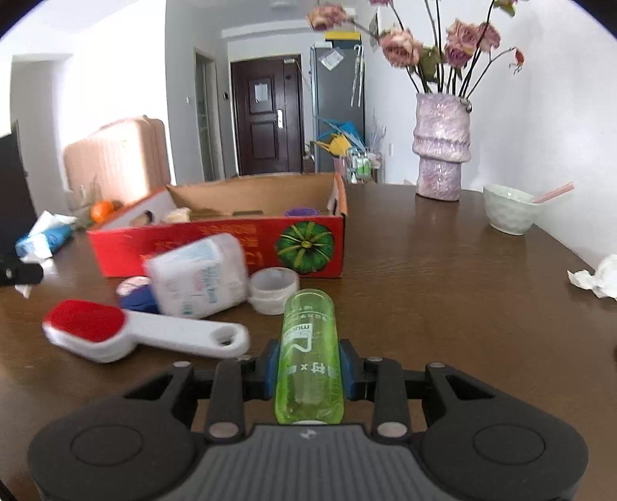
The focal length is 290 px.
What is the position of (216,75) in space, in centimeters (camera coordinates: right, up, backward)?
(-138.2, 300.5, -330.6)

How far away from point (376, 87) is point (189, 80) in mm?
2172

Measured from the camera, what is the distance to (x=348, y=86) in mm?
2496

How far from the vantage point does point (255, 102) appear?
13.221 ft

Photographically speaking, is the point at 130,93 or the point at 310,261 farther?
the point at 130,93

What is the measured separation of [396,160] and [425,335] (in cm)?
171.0

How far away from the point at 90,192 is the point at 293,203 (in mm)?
551

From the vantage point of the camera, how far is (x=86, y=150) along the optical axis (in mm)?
513

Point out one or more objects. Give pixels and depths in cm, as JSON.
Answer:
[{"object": "green bottle", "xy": [309, 358], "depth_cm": 11.8}, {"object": "counter", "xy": [444, 293], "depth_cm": 27.1}]

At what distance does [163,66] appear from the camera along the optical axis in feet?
6.40

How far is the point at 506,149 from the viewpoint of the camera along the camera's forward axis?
1.746 feet

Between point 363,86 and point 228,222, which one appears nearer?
point 228,222

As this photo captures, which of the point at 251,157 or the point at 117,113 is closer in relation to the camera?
the point at 117,113

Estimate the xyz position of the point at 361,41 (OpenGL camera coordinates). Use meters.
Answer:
(0.549, 2.533, -2.247)

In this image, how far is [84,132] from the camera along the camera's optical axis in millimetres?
2187

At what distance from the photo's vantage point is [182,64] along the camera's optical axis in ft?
7.52

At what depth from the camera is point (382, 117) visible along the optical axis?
1.92 metres

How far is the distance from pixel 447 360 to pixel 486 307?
3.66 inches
